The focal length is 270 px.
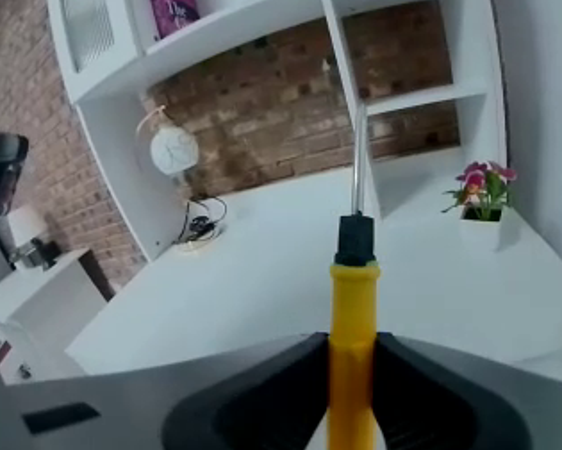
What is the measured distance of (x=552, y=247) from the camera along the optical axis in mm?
478

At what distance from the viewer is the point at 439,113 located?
684mm

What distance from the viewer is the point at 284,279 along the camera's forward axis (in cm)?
53.1

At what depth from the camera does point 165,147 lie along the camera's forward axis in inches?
29.03

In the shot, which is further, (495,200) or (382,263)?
(382,263)

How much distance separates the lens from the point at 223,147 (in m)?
0.962

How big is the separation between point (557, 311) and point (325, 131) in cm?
76.8

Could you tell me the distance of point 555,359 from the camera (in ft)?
0.668

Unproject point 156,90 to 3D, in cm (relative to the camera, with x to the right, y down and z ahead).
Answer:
(-47.9, -47.6, 93.1)

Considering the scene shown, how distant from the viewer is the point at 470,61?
41.3 cm

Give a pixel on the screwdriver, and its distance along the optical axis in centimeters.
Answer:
(350, 350), 10.0 centimeters

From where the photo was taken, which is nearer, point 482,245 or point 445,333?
point 445,333

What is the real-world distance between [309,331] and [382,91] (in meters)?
0.697

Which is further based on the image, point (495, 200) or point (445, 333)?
point (495, 200)

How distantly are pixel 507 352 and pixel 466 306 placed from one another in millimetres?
90

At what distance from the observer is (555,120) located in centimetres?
36.6

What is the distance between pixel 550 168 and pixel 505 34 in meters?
0.405

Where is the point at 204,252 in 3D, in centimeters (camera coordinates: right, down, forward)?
(-22.1, 7.9, 79.7)
